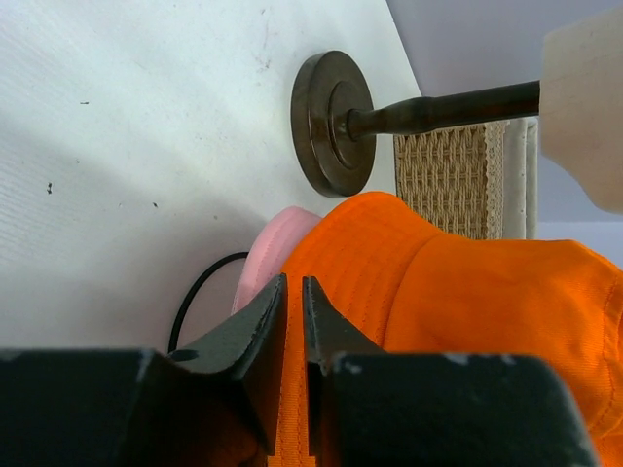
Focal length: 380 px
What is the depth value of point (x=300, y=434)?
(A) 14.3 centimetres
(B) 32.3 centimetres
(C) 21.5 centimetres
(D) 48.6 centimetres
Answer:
A
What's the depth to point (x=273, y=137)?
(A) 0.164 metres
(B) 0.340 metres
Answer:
B
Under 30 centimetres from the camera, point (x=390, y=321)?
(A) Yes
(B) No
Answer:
A
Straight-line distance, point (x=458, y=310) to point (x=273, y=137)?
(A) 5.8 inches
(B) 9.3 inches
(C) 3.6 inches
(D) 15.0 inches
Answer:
B
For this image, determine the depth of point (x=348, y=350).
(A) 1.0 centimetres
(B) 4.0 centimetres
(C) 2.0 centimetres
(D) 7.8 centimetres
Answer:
D
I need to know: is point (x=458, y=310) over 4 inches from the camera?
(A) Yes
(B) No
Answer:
A
